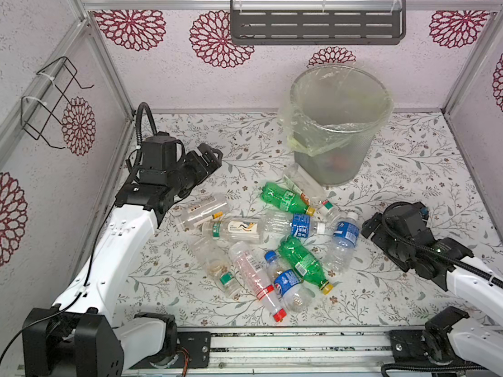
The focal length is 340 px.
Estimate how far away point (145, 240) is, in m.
0.54
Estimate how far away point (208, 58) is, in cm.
111.1
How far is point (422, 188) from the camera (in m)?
1.03
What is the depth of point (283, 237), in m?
0.93
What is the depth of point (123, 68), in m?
1.13
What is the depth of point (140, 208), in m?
0.55
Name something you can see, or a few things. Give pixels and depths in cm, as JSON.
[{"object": "green plastic bin liner", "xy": [315, 120], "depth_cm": 82.0}, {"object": "silver mesh waste bin", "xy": [336, 122], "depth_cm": 81.2}, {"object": "clear bottle red cap", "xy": [250, 263], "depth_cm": 82.7}]
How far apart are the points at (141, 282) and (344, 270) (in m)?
0.51
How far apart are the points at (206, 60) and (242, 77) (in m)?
0.13
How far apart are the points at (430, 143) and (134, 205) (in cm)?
97.9
